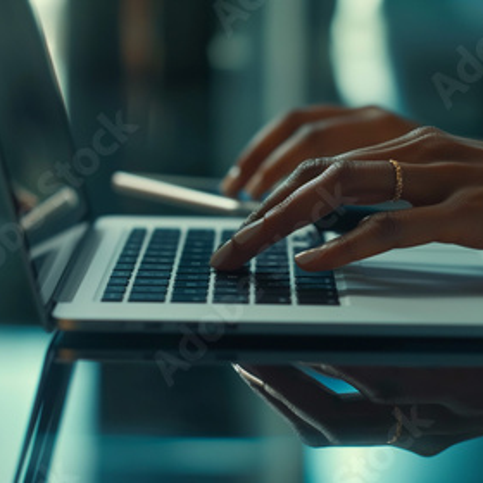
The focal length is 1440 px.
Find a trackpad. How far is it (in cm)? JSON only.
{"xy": [433, 275], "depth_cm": 65.3}
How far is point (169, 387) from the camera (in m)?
0.553
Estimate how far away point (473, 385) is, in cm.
55.3
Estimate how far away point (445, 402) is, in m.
0.540
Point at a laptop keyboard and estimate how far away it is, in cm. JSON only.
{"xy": [211, 285], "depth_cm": 62.8}
